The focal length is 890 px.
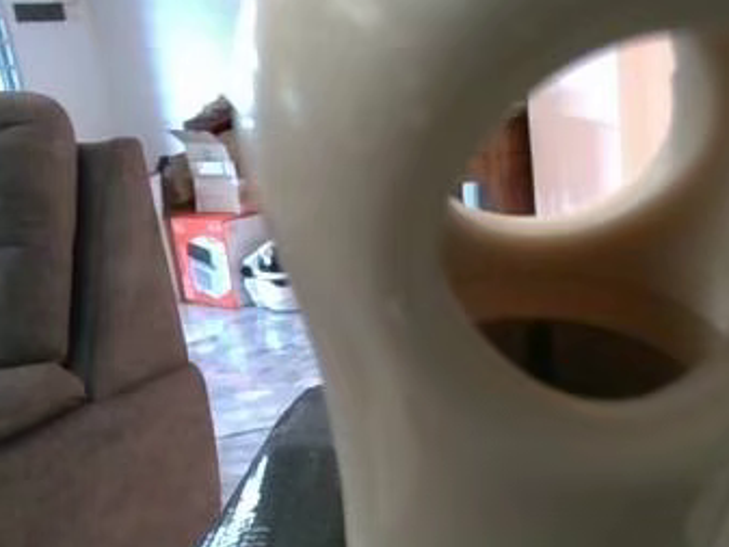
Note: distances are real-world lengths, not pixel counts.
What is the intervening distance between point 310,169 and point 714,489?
31 millimetres

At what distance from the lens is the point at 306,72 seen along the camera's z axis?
4.9cm

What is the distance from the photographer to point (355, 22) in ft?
0.151

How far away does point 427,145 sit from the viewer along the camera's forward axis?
0.161 feet

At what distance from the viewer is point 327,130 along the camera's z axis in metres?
0.049

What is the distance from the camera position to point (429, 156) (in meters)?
0.049

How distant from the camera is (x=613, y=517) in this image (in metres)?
0.054

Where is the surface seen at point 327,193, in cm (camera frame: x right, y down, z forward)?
(-0.2, -0.5, 5.2)

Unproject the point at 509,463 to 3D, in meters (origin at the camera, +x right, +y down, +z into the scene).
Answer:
(0.009, 0.012, 0.054)

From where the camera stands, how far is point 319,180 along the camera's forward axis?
2.02 inches

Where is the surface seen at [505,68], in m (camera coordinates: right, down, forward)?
(0.007, -0.011, 0.047)

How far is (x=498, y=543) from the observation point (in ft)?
0.181

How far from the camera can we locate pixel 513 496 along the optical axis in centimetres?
5.4
